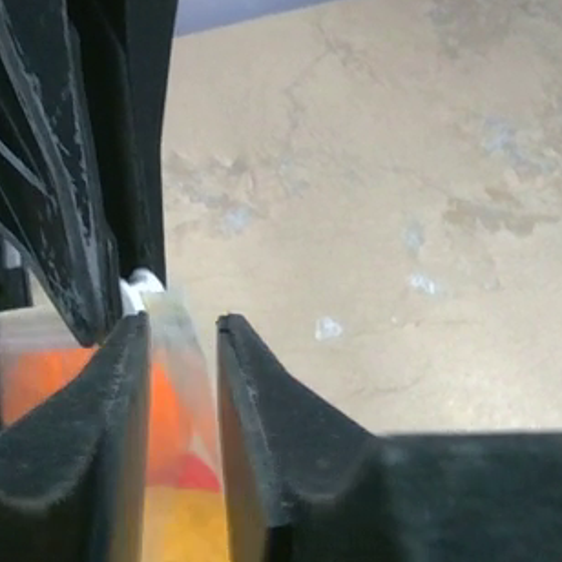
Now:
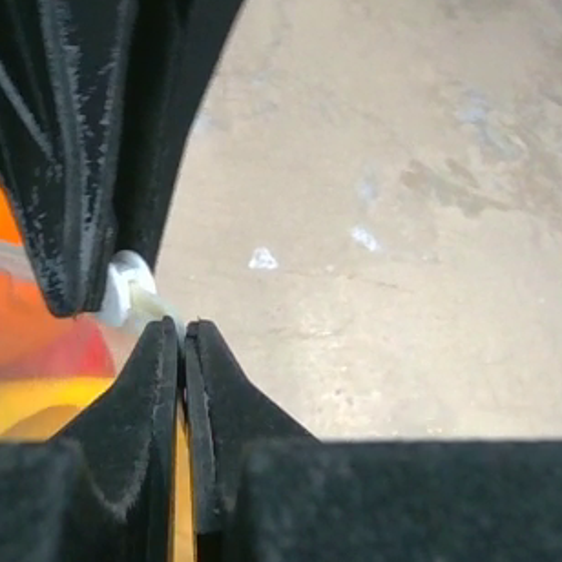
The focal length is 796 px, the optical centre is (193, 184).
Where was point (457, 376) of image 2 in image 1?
[551, 395]
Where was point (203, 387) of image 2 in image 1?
on the gripper
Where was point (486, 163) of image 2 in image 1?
[524, 182]
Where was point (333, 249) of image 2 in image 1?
[393, 301]
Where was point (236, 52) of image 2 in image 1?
[257, 144]
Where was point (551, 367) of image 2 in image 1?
out of view
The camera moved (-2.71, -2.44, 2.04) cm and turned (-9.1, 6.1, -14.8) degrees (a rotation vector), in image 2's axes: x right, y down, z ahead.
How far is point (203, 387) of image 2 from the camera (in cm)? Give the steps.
In image 1: it moves with the camera, so can't triangulate
Depth ≈ 9.8 cm
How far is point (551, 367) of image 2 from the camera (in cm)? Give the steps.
In image 1: out of view, so can't triangulate
Depth ≈ 47.1 cm
